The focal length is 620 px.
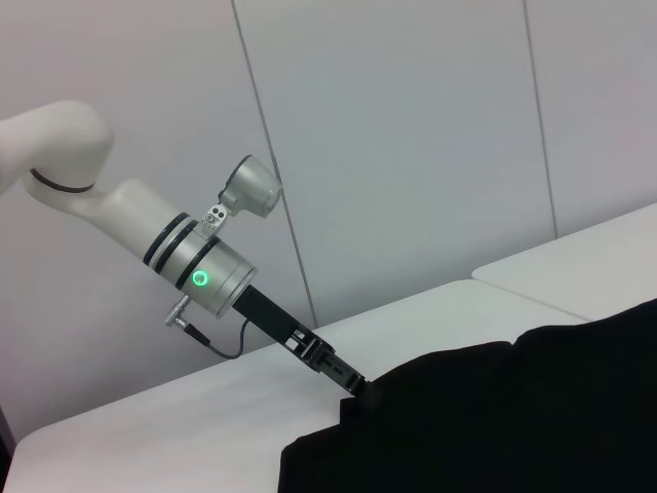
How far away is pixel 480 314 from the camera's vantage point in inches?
28.24

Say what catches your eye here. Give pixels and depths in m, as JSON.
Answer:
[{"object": "pale wall", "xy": [411, 154], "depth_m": 0.852}]

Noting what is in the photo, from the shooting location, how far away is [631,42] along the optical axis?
90.0cm

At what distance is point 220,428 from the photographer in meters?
0.603

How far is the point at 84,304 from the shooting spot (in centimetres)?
77.2

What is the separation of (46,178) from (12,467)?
326 mm

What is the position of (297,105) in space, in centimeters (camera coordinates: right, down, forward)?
(-4.8, -18.4, 79.9)

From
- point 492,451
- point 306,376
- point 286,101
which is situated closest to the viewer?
point 492,451

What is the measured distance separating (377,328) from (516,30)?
0.451 metres

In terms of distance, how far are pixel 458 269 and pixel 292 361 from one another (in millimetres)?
313

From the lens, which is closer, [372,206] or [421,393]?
[421,393]

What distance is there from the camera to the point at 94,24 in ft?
2.364

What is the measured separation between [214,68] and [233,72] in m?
0.024

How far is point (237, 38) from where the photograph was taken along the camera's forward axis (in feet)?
2.505

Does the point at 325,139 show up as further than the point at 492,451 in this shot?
Yes

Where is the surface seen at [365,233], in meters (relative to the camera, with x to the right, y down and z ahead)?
(0.043, -0.021, 0.859)

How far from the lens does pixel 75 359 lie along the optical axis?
0.782 meters

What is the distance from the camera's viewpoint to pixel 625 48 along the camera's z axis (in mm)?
900
